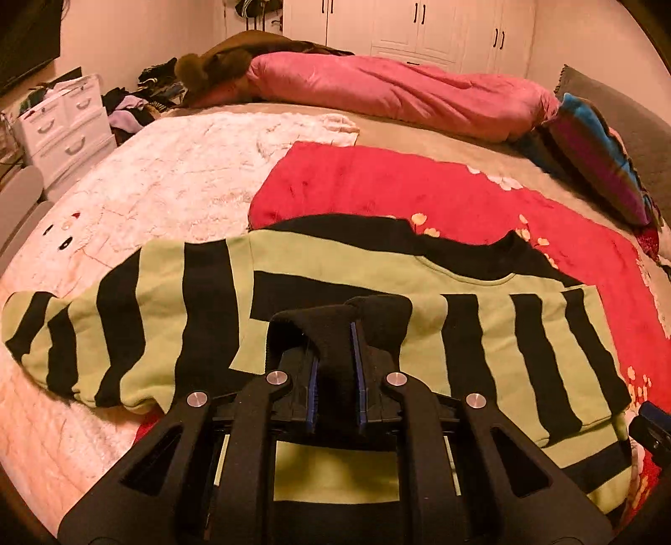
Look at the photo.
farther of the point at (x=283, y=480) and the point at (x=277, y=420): The point at (x=283, y=480)
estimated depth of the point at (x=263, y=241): 21.9cm
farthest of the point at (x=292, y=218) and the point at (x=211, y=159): The point at (x=211, y=159)
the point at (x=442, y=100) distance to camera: 51.6cm
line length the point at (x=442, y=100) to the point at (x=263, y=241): 60.0cm
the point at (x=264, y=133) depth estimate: 45.3cm
